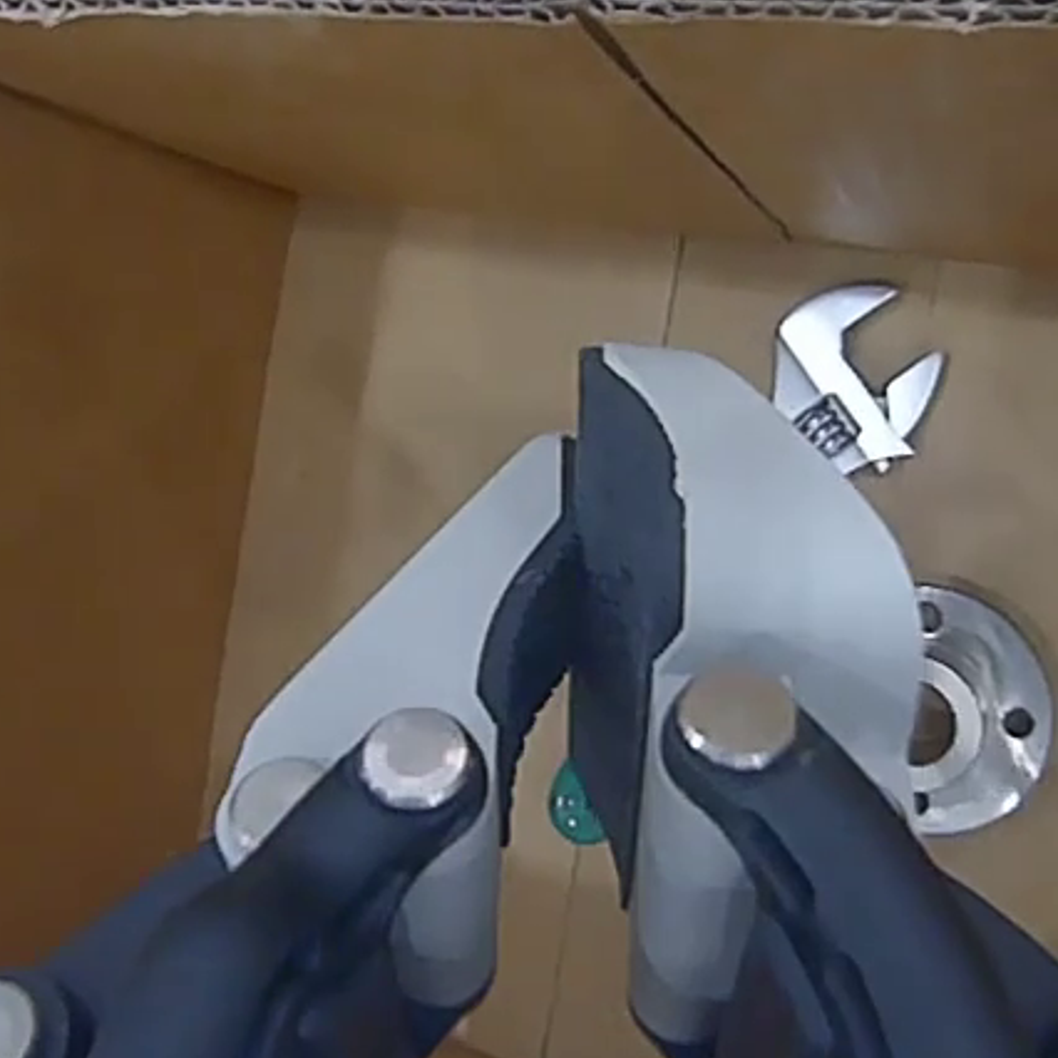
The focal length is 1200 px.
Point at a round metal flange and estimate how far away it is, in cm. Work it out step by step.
Pixel: (984, 721)
Edges: (974, 831), (989, 600)
Apparent span = √((989 - 974)² + (831 - 600)²) = 231 px
Real span ≈ 5.2 cm
Depth = focal length × real span / apparent span = 1200 × 5.2 / 231 = 27.0 cm
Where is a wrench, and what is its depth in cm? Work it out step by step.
Pixel: (863, 430)
Edges: (802, 302), (910, 450)
Apparent span = √((910 - 802)² + (450 - 302)²) = 183 px
Real span ≈ 4.3 cm
Depth = focal length × real span / apparent span = 1200 × 4.3 / 183 = 28.2 cm
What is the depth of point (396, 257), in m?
0.331
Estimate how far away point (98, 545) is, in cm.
29.1
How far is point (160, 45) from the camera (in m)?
0.189
